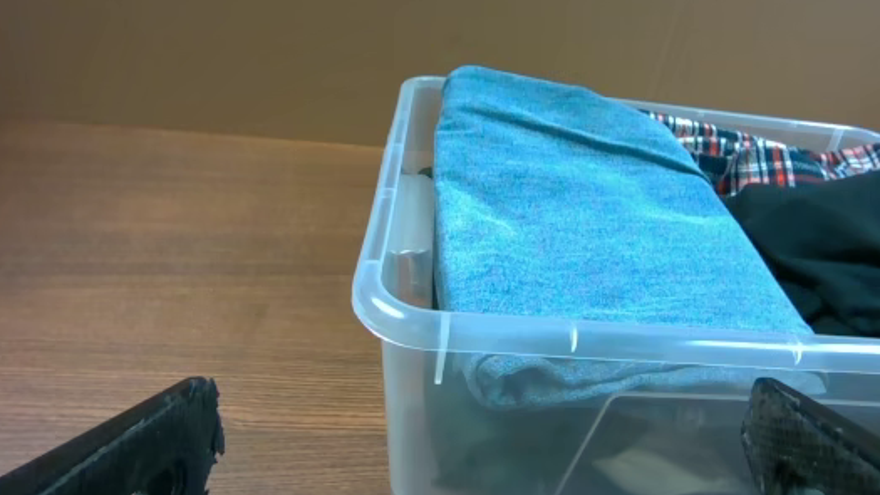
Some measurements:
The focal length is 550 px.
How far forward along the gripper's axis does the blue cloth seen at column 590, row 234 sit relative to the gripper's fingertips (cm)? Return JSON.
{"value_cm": 17.8}
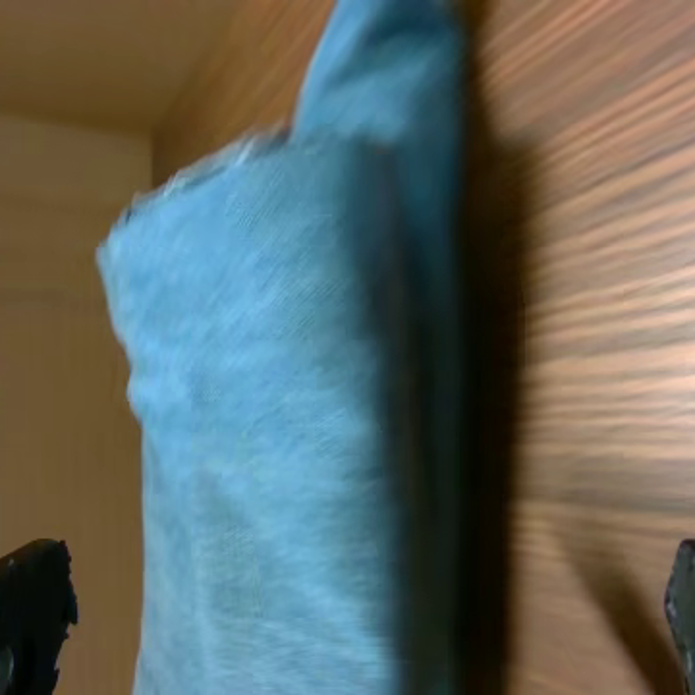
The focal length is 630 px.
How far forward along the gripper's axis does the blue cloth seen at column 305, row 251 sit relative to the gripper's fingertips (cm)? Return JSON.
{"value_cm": 4.2}
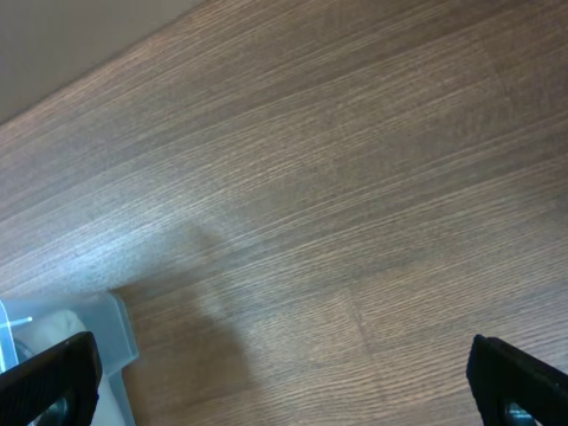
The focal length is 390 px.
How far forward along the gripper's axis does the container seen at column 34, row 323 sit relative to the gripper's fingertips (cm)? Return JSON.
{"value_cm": 12.7}
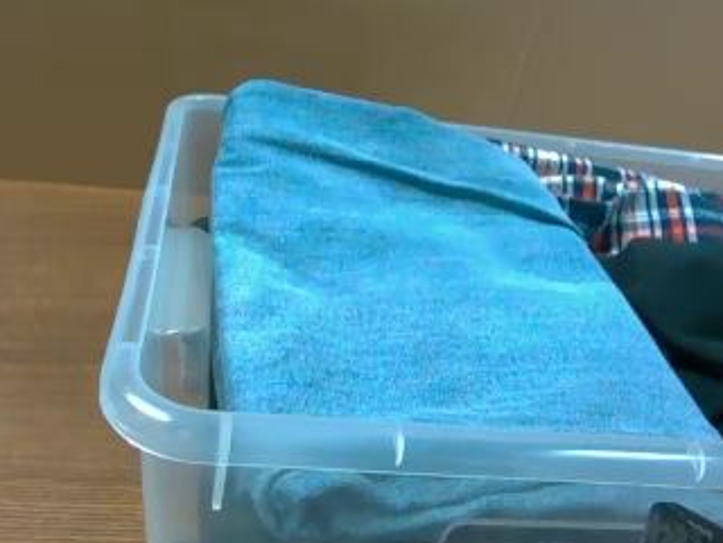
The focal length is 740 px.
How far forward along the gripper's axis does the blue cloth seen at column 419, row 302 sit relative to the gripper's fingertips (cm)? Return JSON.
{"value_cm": 18.0}
